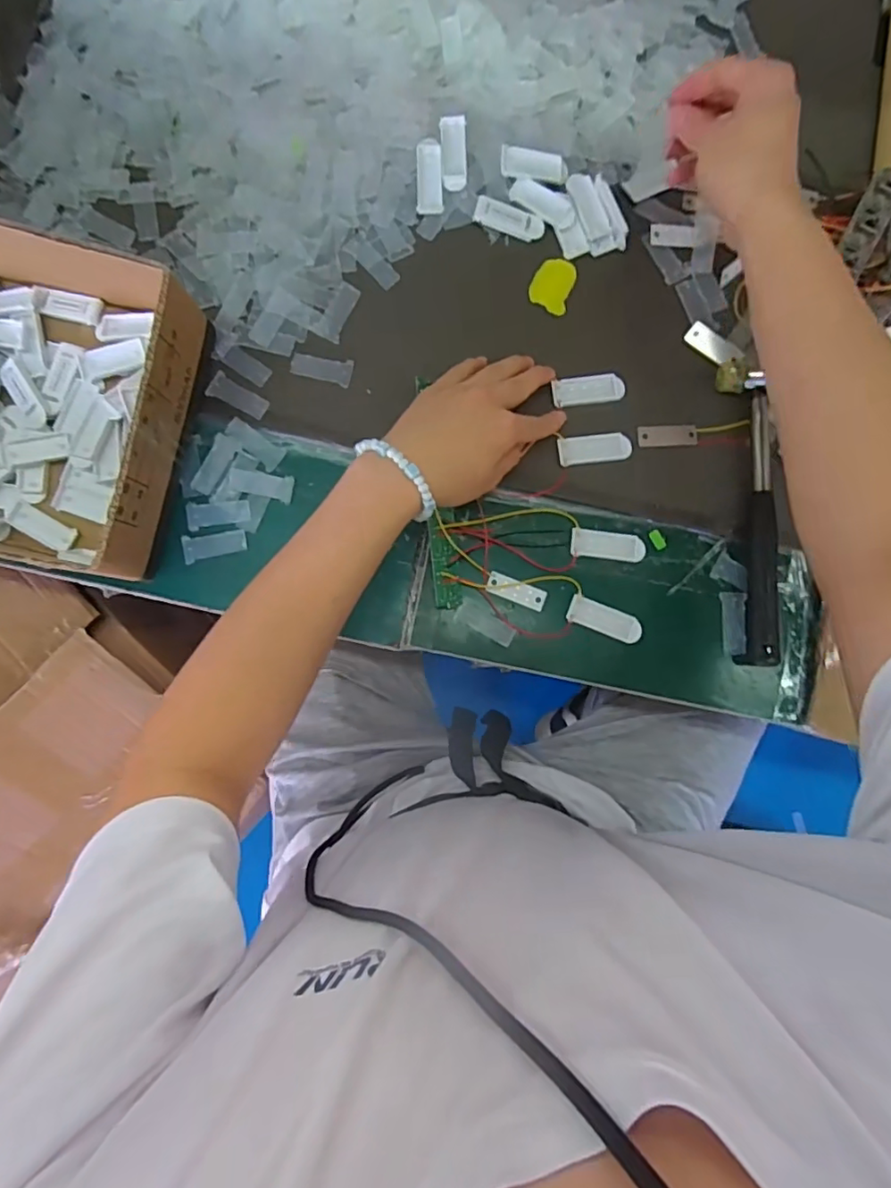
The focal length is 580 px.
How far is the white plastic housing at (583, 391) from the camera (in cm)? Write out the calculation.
Opposite edges: (552, 395), (625, 386)
Physical size ≈ 5.9 cm
Apparent size = √((625 - 552)² + (395 - 386)²) = 74 px
Distance from the camera = focal length · physical size / apparent size = 580 · 5.9 / 74 = 46.2 cm
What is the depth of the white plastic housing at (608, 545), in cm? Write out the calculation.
Opposite edges: (570, 542), (646, 549)
Physical size ≈ 6.0 cm
Apparent size = √((646 - 570)² + (549 - 542)²) = 76 px
Distance from the camera = focal length · physical size / apparent size = 580 · 6.0 / 76 = 45.8 cm
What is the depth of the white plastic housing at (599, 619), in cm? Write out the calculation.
Opposite edges: (569, 606), (642, 634)
Physical size ≈ 6.1 cm
Apparent size = √((642 - 569)² + (634 - 606)²) = 78 px
Distance from the camera = focal length · physical size / apparent size = 580 · 6.1 / 78 = 45.4 cm
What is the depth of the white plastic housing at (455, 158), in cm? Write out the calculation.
Opposite edges: (452, 116), (455, 192)
Physical size ≈ 6.3 cm
Apparent size = √((455 - 452)² + (192 - 116)²) = 76 px
Distance from the camera = focal length · physical size / apparent size = 580 · 6.3 / 76 = 48.1 cm
